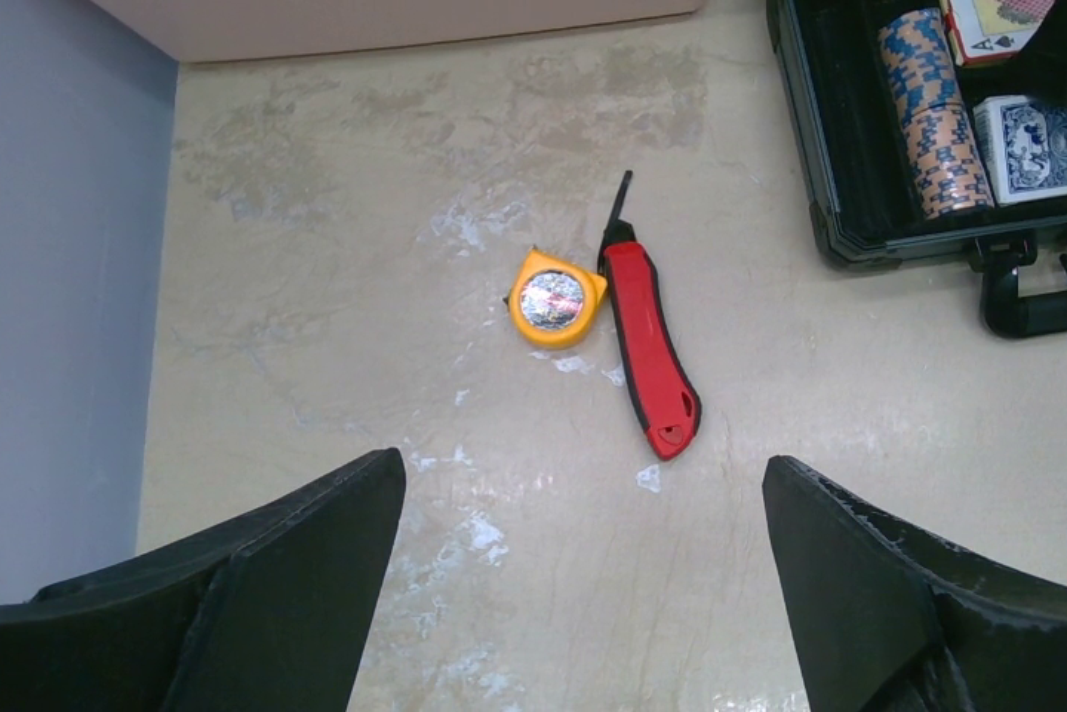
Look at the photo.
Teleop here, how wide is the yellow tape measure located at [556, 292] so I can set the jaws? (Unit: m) 0.056
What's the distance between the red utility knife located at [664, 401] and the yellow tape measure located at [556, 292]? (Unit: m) 0.097
